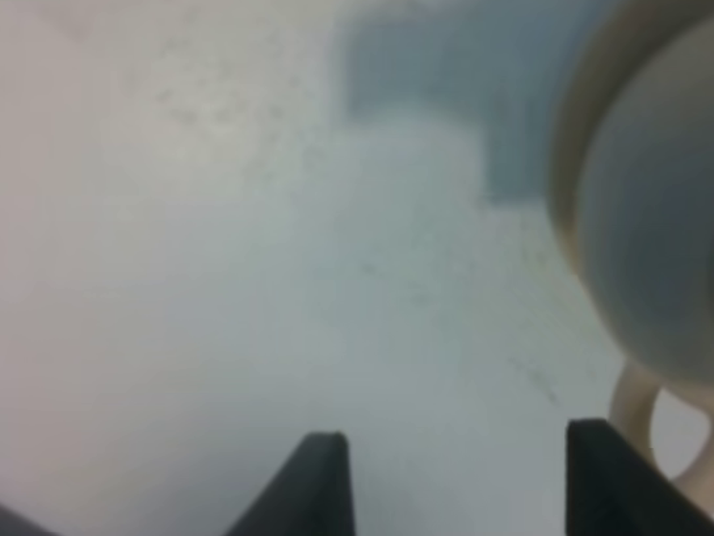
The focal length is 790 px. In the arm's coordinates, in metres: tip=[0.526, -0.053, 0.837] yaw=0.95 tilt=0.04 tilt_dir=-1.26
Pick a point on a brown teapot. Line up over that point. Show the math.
Brown teapot: at (693, 206)
Where the gripper would land: (440, 236)
Error right in the picture ≈ 0.046 m
Error up in the picture ≈ 0.027 m
Picture right, in the arm's axes = (cos(yaw), sin(yaw)) = (cos(0.95), sin(0.95)) = (0.582, 0.813)
Picture up, in the arm's axes = (-sin(yaw), cos(yaw)) = (-0.813, 0.582)
Move = error right × picture right + error up × picture up = 0.046 × (0.582, 0.813) + 0.027 × (-0.813, 0.582) = (0.005, 0.053) m
New position = tip + move = (0.526, -0.053) + (0.005, 0.053) = (0.531, 0.000) m
Distance to move = √(0.005² + 0.053²) = 0.053 m
Already lined up (within 0.02 m)? 0.053 ≥ 0.02, so no
